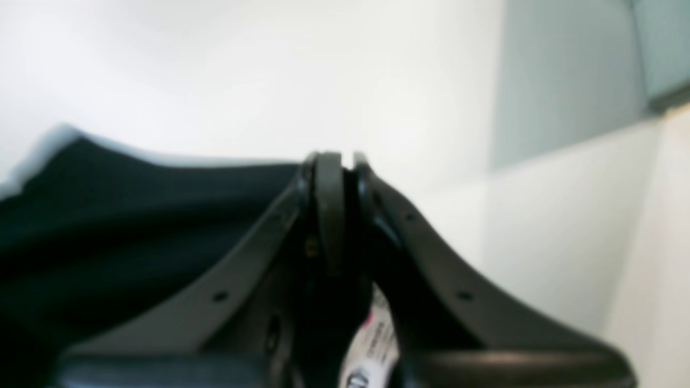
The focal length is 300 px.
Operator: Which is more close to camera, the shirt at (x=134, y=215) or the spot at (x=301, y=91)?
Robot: the shirt at (x=134, y=215)
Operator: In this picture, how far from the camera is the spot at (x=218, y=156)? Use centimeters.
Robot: 17.5 centimeters
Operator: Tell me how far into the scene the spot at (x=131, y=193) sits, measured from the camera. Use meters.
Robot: 0.164 meters
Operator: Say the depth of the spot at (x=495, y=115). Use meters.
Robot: 0.213 meters
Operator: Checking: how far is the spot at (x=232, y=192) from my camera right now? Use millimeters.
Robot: 163 millimeters
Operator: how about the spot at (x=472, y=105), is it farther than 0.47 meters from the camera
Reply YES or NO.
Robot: NO
